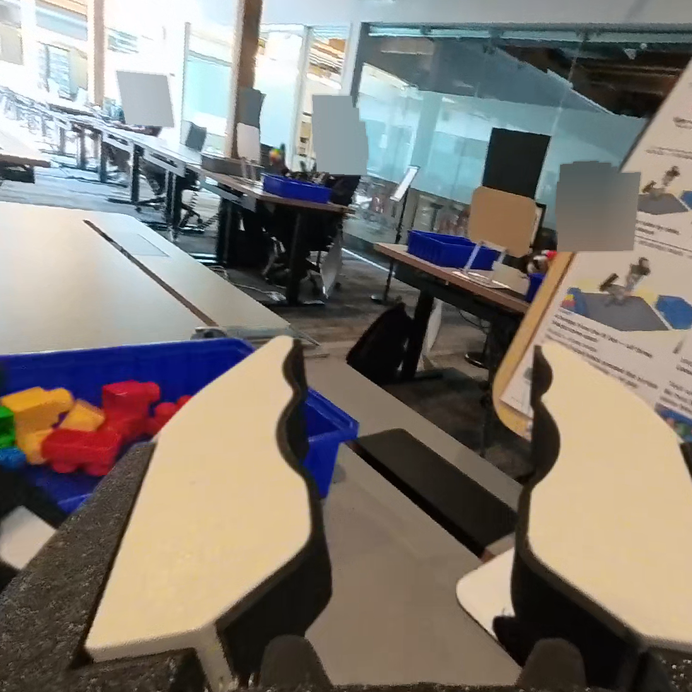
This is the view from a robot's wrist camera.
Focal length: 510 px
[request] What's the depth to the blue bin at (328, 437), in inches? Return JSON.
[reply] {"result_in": 21.1}
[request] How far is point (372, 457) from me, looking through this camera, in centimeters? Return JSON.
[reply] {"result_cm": 70.2}
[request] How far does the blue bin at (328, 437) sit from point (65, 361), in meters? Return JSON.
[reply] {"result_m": 0.309}
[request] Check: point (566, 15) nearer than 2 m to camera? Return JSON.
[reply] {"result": false}
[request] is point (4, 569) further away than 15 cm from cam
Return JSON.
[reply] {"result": true}
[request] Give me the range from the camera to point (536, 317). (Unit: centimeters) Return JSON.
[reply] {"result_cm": 52.1}
